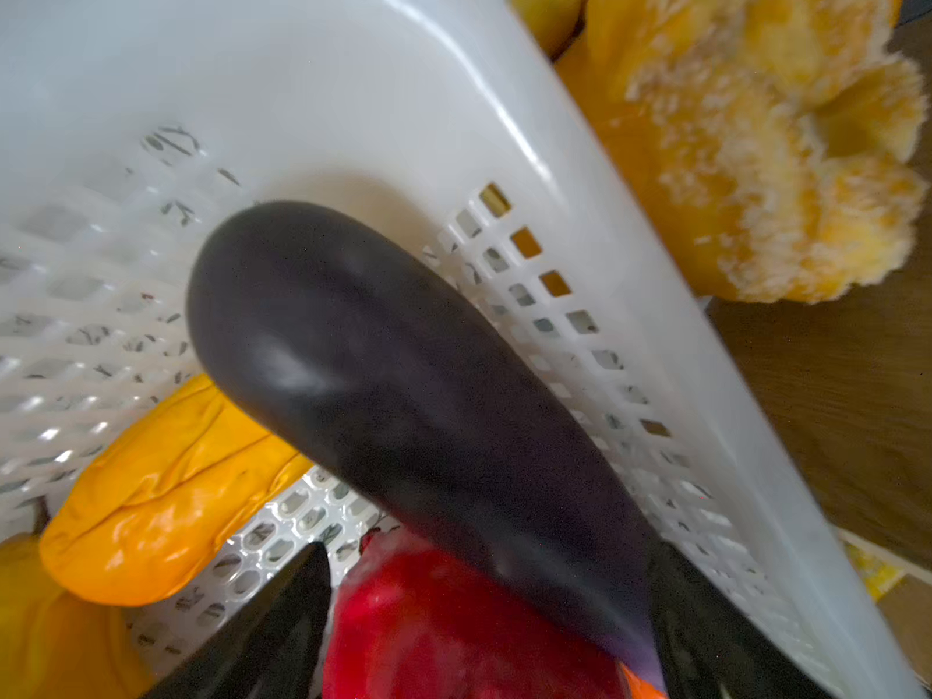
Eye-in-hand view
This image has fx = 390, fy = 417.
Question: Which horizontal and vertical shift centers the end effector on the white basket near (376,91)?
Answer: left 21mm / up 94mm

Question: My fingers need to get to the purple eggplant near (414,394). Left or right, up or down, forward or back, by how much each?
Answer: left 15mm / up 41mm / forward 7mm

Question: Is the white basket near (376,91) beyond where the jaws end up after a 60mm advance along their pointing direction?
Answer: nope

